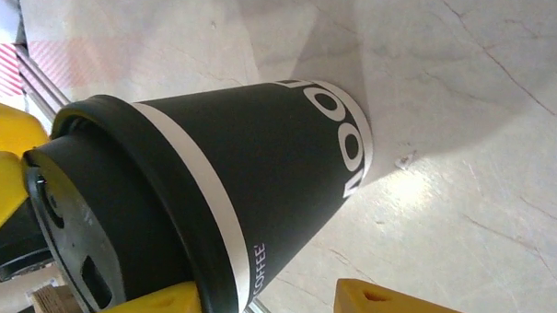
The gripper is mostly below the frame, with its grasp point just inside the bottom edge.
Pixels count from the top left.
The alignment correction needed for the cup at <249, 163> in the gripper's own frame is 0.5 cm left and 2.9 cm up.
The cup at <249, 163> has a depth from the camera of 10.0 cm.
